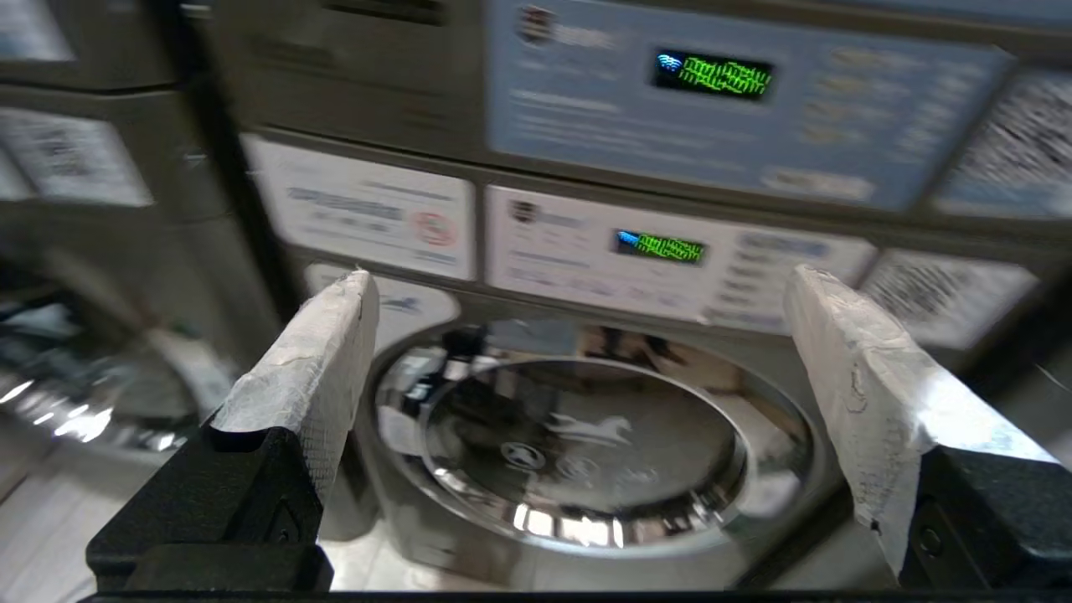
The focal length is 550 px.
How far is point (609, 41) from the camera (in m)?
0.316
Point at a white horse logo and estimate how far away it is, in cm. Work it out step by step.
Location: (600, 432)
Edges: (547, 427), (620, 431)
Span in the image = sqrt((620 - 547)**2 + (431 - 427)**2) = 73 px
Actual span ~ 9.1 cm
Depth = focal length * actual span / span in the image = 550 * 9.1 / 73 = 68.6 cm
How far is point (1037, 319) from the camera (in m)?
0.462
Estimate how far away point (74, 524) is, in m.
1.143
